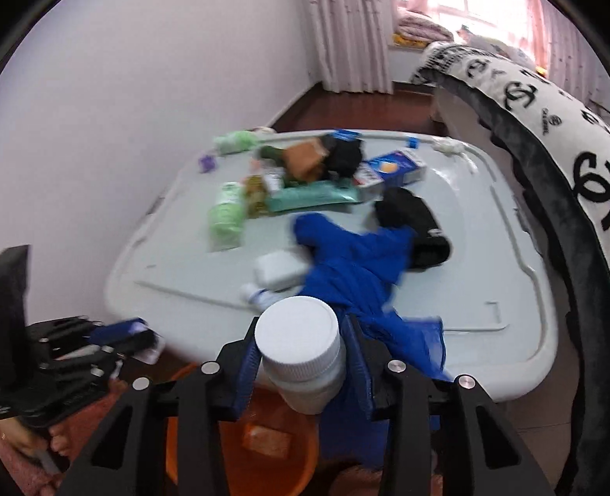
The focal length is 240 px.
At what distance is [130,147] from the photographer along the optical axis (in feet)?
1.631

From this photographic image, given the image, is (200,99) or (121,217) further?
(200,99)

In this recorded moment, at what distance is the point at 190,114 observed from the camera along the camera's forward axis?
27.01 inches

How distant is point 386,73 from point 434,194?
184.6 centimetres

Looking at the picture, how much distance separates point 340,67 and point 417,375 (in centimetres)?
214.4

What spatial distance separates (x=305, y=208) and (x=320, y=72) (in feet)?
6.425

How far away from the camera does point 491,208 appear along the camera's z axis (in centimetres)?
26.7

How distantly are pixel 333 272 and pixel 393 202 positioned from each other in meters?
0.133

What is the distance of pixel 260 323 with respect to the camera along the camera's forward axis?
0.339 ft

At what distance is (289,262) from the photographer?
0.794 feet

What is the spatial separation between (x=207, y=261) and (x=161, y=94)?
0.653 metres

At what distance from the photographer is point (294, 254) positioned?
24.7cm

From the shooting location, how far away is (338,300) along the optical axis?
0.158 m

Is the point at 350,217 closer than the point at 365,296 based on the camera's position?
No

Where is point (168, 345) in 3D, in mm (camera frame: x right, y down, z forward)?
(-160, 111, 229)

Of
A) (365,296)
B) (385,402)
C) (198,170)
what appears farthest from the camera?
(198,170)

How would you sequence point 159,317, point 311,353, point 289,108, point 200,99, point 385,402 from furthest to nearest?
1. point 289,108
2. point 200,99
3. point 159,317
4. point 311,353
5. point 385,402

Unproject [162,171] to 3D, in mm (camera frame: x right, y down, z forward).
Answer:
(-449, -248, 634)

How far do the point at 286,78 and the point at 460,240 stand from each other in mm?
1577

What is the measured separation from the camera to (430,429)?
0.043 meters

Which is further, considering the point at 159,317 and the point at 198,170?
the point at 198,170

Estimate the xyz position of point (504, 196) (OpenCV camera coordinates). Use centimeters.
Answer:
(30.6, -8.6, 26.8)

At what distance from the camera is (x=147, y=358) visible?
150 mm
